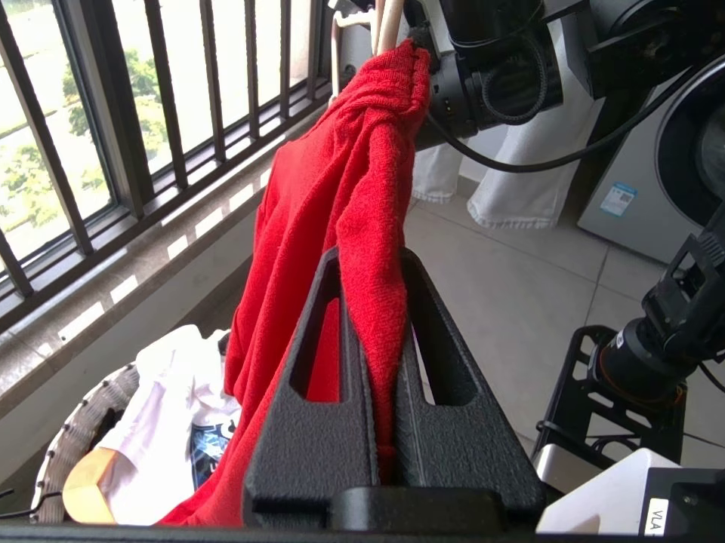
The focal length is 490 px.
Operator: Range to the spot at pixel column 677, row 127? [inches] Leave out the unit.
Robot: 51.4
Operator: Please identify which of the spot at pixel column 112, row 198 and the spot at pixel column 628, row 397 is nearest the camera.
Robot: spot at pixel column 628, row 397
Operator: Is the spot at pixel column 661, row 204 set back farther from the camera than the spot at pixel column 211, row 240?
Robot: Yes.
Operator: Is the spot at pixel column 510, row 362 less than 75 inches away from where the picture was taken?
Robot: Yes.
